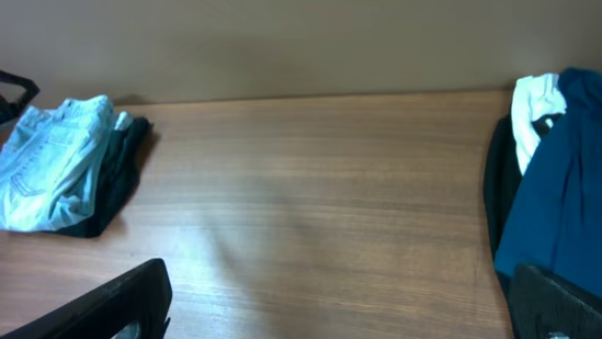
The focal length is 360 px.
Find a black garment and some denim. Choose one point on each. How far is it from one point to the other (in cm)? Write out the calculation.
Black garment: at (117, 178), depth: about 66.7 cm
Denim: at (52, 154), depth: about 69.6 cm
Gap across the image: about 15.7 cm
Depth gap = 69.6 - 66.7 = 2.9 cm
Straight-line distance = sqrt(gap across the image^2 + depth gap^2) = sqrt(15.7^2 + 2.9^2) = 16.0 cm
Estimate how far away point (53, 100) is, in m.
0.828
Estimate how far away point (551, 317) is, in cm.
7.8
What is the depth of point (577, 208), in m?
0.471
